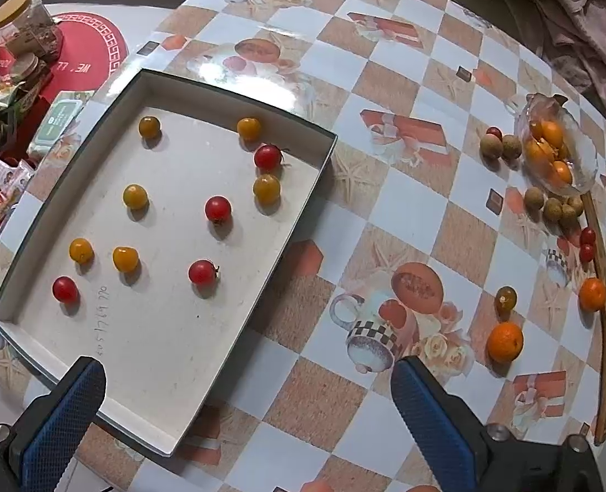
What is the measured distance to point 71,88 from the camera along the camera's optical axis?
1.735 ft

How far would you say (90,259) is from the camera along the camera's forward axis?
10.11 inches

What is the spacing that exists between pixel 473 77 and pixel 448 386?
0.364 metres

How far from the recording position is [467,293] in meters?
0.289

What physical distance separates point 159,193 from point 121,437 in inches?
8.57

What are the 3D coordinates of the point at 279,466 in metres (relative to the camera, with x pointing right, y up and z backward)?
(-0.012, -0.178, -0.235)

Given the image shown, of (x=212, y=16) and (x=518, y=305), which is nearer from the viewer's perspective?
(x=518, y=305)

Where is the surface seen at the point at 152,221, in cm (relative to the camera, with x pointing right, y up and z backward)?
(-12.8, 2.3, -27.3)

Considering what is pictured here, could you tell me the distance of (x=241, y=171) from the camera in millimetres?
294

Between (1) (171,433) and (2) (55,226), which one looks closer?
(1) (171,433)

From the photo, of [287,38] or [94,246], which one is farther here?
[287,38]

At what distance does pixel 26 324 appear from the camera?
23.4 cm

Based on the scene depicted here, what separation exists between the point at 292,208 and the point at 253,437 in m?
0.193

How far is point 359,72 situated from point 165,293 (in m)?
0.304

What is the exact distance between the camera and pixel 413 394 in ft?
0.316

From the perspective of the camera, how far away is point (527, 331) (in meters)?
0.286

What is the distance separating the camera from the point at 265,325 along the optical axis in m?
0.265
